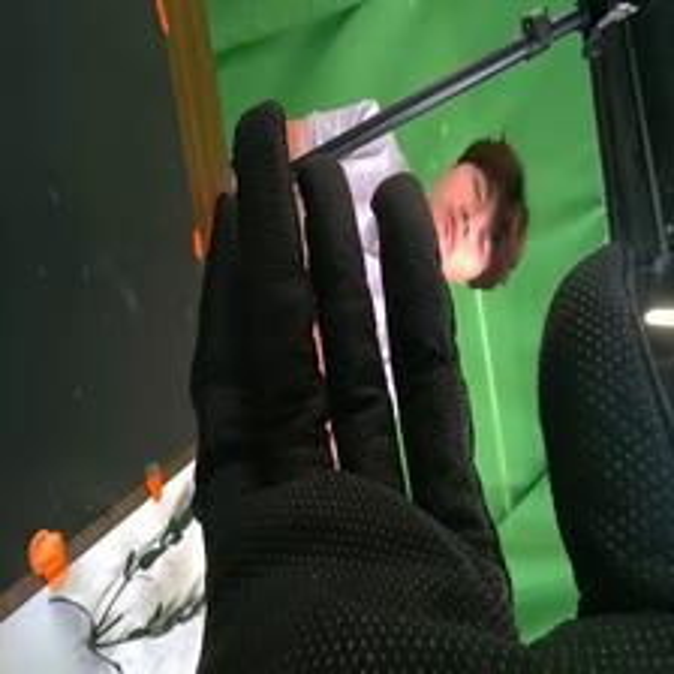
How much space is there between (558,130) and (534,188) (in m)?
0.129

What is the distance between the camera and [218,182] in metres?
0.484

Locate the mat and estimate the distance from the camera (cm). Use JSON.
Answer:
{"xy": [91, 257], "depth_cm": 24.5}

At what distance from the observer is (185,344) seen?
1.117 feet

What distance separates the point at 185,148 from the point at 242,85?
1.128m

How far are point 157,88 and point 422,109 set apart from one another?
330 mm

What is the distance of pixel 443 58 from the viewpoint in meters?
1.197

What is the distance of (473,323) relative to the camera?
4.231 ft

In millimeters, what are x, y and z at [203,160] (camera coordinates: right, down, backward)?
(-181, -129, -446)

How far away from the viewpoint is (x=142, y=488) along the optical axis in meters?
0.258

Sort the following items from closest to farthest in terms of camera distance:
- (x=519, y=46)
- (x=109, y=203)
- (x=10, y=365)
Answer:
(x=10, y=365) < (x=109, y=203) < (x=519, y=46)

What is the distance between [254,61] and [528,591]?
171.0 cm

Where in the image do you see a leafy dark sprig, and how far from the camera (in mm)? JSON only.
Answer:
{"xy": [106, 621], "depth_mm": 213}

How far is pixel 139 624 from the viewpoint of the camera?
237mm

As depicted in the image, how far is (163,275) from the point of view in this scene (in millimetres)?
323

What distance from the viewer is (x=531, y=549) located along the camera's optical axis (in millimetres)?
1459

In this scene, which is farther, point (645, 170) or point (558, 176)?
point (645, 170)

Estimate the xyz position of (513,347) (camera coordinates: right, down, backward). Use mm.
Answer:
(633, 27, -1240)

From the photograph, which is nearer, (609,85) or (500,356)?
(500,356)
